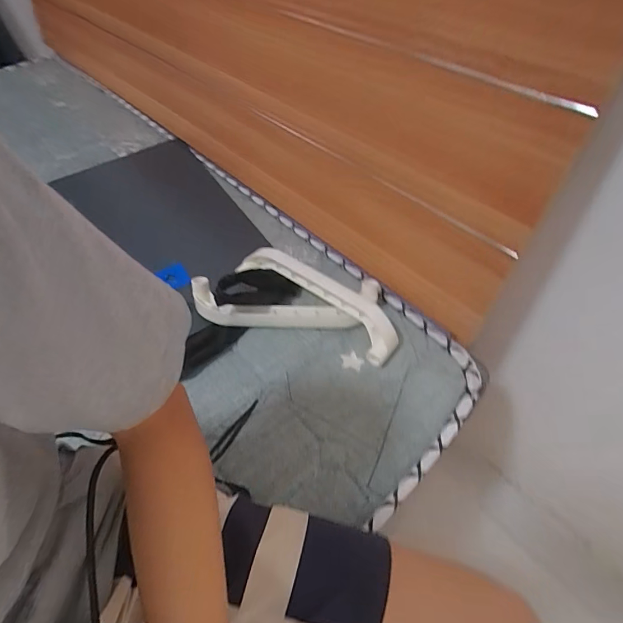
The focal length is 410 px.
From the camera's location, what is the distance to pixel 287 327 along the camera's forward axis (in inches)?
25.68

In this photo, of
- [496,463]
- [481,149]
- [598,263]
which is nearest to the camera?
[481,149]

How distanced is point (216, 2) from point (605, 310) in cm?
80.5

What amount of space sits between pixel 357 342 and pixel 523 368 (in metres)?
0.324

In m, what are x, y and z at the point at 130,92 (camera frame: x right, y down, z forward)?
(-0.462, -0.559, 1.022)

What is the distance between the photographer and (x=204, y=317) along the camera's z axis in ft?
2.142

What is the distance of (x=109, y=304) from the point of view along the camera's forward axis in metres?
0.233

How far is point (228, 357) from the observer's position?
2.061ft

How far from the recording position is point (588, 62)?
369 mm

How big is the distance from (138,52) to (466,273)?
86.6 centimetres

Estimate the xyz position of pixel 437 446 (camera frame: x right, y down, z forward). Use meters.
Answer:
(0.161, 0.174, 0.539)

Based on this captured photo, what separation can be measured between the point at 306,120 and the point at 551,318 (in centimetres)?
49.8

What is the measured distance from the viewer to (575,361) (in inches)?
27.46

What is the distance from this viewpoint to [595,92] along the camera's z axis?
0.368 meters

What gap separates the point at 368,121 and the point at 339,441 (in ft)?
1.430

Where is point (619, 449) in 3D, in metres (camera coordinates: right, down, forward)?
(0.547, 0.246, 0.757)

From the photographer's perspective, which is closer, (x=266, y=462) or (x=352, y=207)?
(x=266, y=462)

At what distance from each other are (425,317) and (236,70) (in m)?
0.531

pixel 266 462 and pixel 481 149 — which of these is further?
pixel 266 462

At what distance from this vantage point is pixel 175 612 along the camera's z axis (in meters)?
0.271

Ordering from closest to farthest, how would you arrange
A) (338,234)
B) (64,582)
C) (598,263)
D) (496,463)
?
1. (64,582)
2. (598,263)
3. (338,234)
4. (496,463)

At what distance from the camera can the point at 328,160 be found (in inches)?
26.03

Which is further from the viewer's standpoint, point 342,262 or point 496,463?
point 496,463
